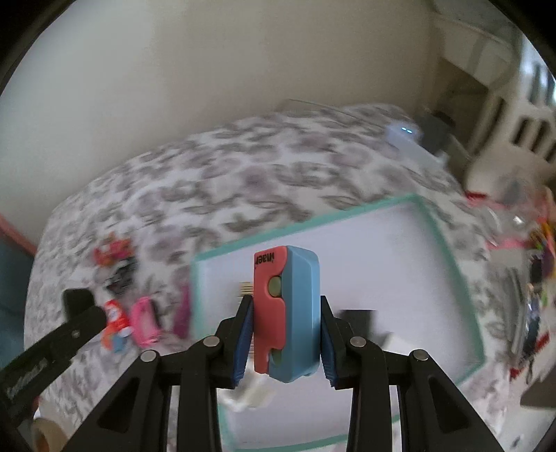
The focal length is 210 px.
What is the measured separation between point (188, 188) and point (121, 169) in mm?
302

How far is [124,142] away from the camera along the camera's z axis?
403mm

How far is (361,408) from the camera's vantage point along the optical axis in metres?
0.045

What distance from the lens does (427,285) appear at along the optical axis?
0.671 ft

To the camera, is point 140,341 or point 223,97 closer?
point 140,341

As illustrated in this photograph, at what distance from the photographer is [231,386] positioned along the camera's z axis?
0.065 m

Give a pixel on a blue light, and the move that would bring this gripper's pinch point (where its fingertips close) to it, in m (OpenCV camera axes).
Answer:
(405, 134), offset (0.206, -0.223, 0.152)

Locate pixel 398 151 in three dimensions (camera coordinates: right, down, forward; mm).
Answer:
(199, -159, 301)

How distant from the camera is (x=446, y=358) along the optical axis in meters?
0.163

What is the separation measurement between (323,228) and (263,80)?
0.351 metres

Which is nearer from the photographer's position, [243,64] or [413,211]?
[413,211]

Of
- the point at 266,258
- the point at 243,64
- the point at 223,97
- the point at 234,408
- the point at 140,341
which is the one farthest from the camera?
the point at 223,97

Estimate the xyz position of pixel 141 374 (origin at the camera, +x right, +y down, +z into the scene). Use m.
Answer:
(-0.049, 0.045, 0.053)

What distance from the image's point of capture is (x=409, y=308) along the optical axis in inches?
7.81

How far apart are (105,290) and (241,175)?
0.309 meters

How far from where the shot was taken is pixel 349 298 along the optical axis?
21.5cm

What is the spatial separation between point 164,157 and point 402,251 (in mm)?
480

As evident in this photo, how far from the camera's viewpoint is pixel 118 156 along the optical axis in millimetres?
430

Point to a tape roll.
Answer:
[45,434]
